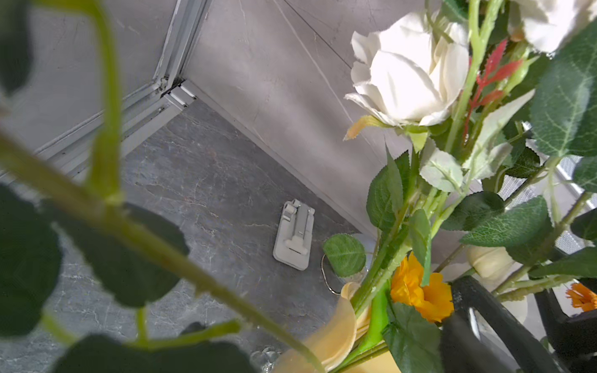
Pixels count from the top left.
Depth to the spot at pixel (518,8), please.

The spot at pixel (518,8) lies at roughly 95 mm from the camera.

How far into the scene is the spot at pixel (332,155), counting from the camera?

The camera sees the spot at pixel (332,155) at a depth of 559 mm.

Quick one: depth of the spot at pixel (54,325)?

The spot at pixel (54,325) appears at a camera distance of 309 mm.

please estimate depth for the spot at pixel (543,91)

The camera sees the spot at pixel (543,91) at a depth of 102 mm.

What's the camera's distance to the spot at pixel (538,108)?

Measured from the camera, the spot at pixel (538,108) is 104 mm away.

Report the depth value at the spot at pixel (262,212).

The distance between the lens and the spot at pixel (262,212) is 503 mm.

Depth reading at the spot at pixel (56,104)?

The camera is separated from the spot at pixel (56,104) by 378 mm.

